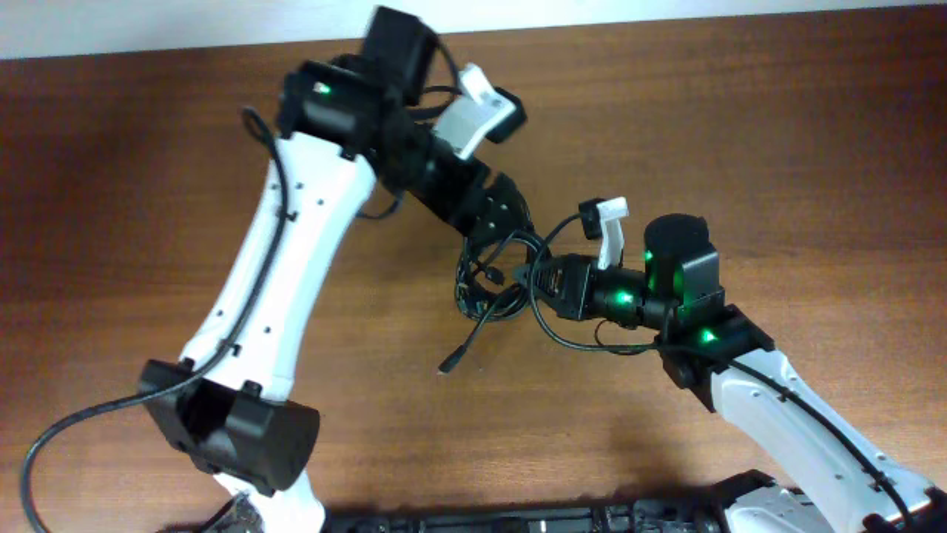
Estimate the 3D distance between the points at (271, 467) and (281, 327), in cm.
9.4
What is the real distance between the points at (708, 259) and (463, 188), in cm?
22.5
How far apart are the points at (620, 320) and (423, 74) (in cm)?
32.0
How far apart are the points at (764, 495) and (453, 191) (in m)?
0.428
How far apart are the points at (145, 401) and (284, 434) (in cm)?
9.0
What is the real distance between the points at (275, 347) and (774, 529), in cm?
46.7
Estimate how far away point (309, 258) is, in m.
0.459
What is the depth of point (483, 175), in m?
0.604
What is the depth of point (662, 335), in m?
0.639
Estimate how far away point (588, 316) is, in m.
0.706
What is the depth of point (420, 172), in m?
0.590
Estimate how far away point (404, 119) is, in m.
0.516
